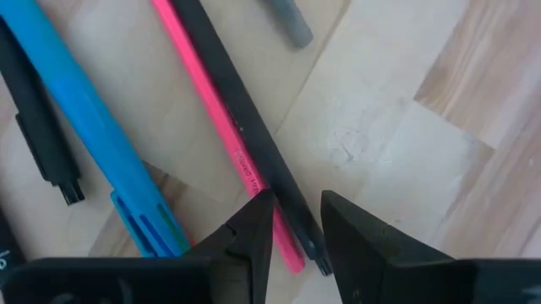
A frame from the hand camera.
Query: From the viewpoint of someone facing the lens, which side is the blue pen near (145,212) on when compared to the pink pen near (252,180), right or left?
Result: right
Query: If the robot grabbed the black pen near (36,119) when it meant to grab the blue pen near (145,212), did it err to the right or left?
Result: left
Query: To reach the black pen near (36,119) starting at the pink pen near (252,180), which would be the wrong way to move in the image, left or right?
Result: right
